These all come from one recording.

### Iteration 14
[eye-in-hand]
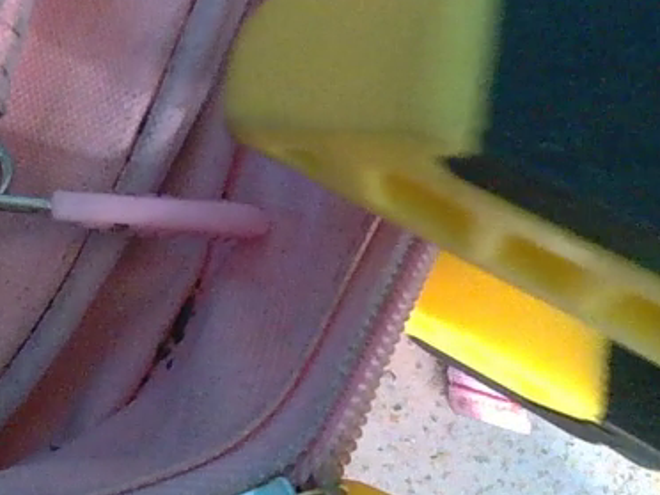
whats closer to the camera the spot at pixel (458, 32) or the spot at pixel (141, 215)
The spot at pixel (458, 32).

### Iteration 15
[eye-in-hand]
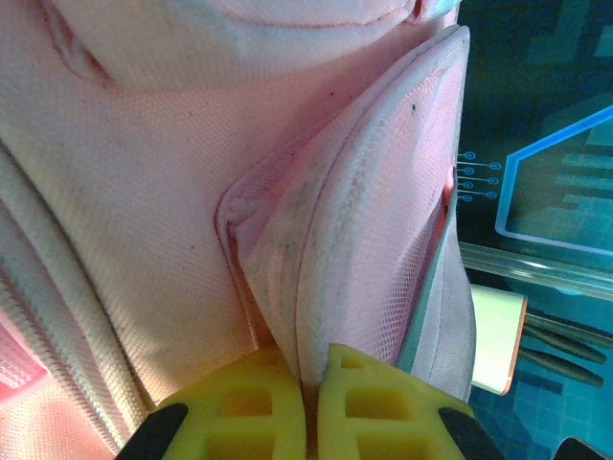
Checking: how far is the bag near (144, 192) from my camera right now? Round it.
~0.07 m.
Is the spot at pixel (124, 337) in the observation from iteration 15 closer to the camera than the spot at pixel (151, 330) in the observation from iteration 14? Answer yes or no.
Yes.
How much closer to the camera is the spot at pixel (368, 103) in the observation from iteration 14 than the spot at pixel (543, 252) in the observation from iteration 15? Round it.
0.66 m.
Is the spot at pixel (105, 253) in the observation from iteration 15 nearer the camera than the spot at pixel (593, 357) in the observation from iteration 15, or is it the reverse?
The spot at pixel (105, 253) in the observation from iteration 15.
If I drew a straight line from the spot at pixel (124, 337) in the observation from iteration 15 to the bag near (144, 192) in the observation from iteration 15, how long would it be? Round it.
~0.03 m.
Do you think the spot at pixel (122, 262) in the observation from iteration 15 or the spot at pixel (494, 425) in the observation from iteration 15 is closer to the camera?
The spot at pixel (122, 262) in the observation from iteration 15.
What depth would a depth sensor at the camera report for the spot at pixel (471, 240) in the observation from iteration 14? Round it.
~0.06 m.
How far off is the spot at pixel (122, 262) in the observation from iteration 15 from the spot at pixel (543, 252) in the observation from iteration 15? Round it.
~0.82 m.
